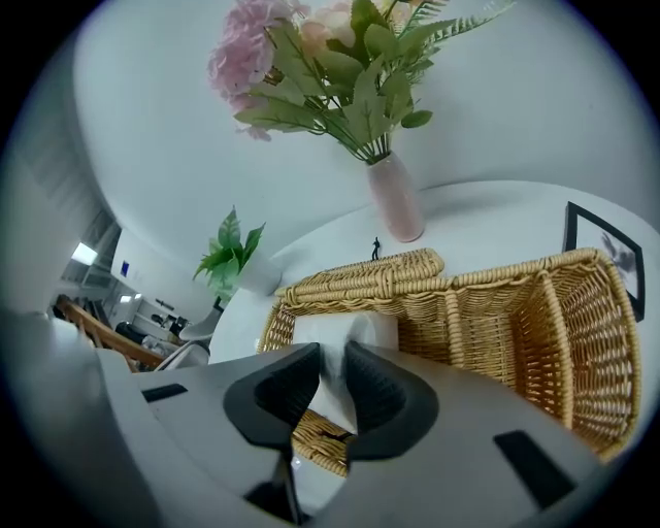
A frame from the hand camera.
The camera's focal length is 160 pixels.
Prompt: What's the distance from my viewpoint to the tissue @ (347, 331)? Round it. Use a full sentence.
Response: Relative to the camera, the tissue @ (347, 331) sits at a depth of 11 centimeters.

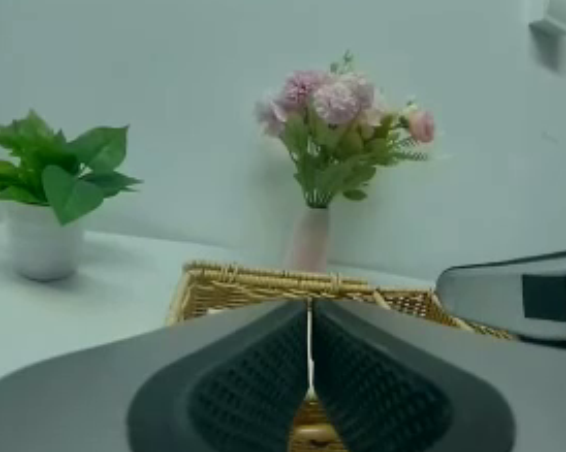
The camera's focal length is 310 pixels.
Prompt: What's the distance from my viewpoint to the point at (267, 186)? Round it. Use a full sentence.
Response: Relative to the camera, the point at (267, 186) sits at a depth of 53 centimeters.

